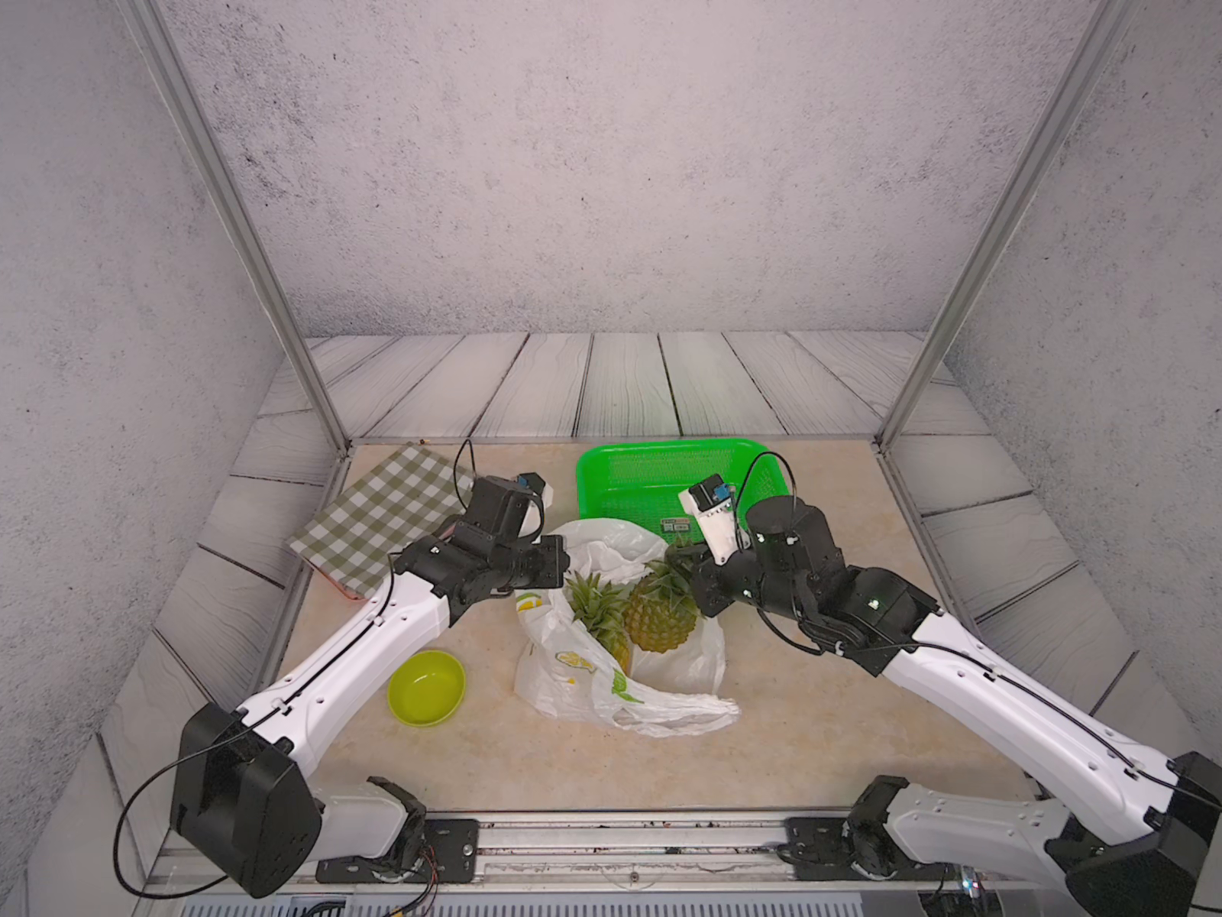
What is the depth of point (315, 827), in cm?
45.0
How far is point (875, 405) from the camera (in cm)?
121.9
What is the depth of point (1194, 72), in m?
0.632
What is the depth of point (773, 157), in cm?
85.1
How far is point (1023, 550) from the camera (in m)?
0.895
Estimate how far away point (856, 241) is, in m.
0.950
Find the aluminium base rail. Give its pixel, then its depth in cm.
(820, 847), 74.5 cm
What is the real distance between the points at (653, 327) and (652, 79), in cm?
39.5
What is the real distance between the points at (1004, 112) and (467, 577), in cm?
96.3
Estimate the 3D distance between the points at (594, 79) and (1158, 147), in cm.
68.5
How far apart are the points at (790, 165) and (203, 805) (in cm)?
101.9
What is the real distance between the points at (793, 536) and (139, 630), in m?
0.768
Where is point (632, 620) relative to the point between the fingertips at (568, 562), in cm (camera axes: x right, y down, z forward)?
8.8, 7.6, -2.1
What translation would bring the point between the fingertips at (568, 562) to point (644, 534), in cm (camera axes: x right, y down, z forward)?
11.4, -3.2, 6.6
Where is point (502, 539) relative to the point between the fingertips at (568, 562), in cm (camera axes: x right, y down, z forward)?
-6.8, -5.0, -17.7
